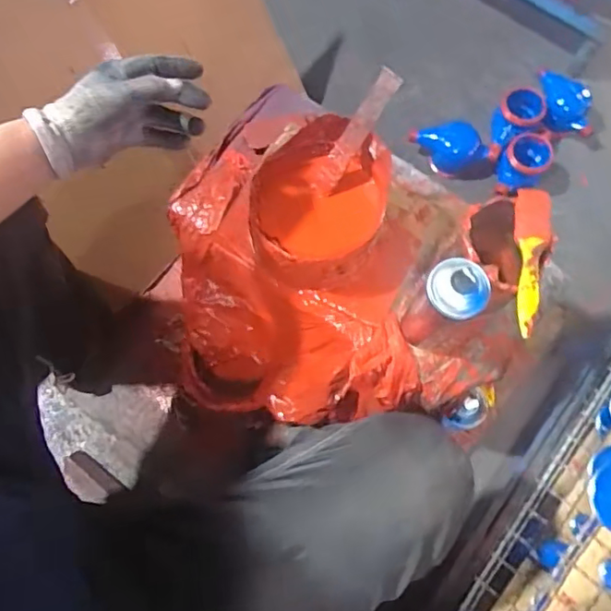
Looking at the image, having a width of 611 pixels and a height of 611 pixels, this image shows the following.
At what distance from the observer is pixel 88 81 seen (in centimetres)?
47.8

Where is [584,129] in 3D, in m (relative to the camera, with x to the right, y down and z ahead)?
(0.552, -0.347, 1.094)

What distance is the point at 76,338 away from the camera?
92.2 cm

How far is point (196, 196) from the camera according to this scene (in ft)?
2.505

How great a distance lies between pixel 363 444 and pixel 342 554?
0.300ft

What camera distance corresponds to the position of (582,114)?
106.6cm

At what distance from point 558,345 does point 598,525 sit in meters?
0.414

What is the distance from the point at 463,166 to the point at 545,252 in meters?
0.482

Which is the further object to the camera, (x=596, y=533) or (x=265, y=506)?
(x=596, y=533)

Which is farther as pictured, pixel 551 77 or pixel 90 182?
pixel 551 77

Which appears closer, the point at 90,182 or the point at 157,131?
the point at 157,131

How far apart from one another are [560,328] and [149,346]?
705 millimetres

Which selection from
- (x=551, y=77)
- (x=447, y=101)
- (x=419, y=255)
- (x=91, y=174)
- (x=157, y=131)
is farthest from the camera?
(x=447, y=101)

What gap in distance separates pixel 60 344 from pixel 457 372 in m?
0.633

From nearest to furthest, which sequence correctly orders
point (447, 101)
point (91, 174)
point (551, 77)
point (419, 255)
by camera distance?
point (419, 255) → point (91, 174) → point (551, 77) → point (447, 101)

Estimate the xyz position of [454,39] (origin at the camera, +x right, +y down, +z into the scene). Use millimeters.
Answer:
(318, -568, 1182)

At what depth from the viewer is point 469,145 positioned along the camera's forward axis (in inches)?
40.71

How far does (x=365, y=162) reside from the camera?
0.684 m

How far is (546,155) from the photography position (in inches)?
40.44

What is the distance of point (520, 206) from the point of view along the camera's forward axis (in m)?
0.642

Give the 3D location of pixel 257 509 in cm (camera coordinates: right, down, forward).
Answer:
(-4.2, 18.1, 49.1)

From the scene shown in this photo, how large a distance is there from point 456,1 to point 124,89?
95.3 centimetres

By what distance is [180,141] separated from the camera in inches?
22.14
